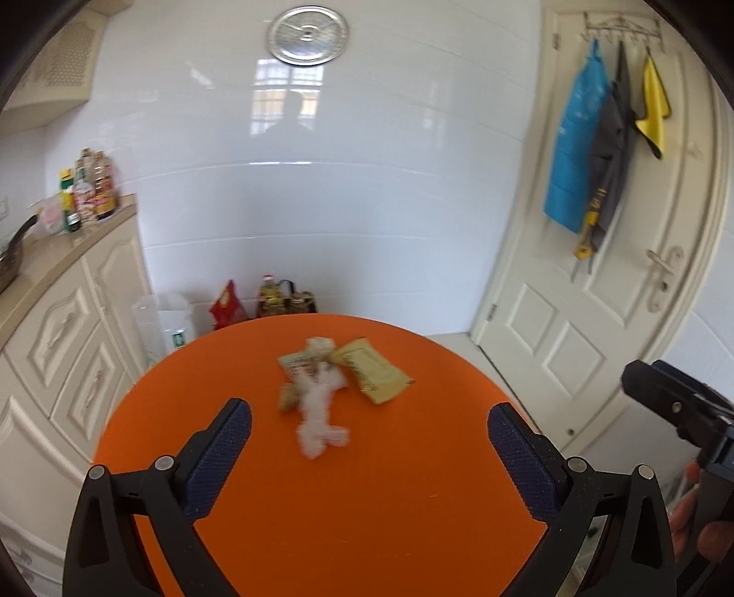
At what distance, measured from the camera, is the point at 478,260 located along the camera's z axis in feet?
3.997

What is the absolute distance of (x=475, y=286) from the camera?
1.295m

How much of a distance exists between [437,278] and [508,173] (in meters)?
0.578

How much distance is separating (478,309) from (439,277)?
1.002ft

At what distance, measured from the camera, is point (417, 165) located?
0.983 meters

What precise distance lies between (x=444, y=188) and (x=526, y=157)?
1.348ft

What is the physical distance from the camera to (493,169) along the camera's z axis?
0.984 meters

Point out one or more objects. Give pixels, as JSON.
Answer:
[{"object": "yellow-green wrapper", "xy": [376, 377]}, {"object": "round orange table", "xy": [367, 505]}, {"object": "smaller wrapper", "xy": [296, 363]}, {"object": "cream door", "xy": [620, 276]}, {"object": "oil bottle", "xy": [275, 299]}, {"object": "crumpled white tissue", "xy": [319, 409]}]

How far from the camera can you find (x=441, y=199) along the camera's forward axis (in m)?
1.063

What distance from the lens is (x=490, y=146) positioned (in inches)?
36.62

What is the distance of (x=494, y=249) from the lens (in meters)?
1.186

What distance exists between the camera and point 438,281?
1.278m

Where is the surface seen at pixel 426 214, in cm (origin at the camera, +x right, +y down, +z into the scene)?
(24.2, -39.2, 109.8)

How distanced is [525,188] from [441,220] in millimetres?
425

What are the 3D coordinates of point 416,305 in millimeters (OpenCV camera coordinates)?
(237, -24, 1345)
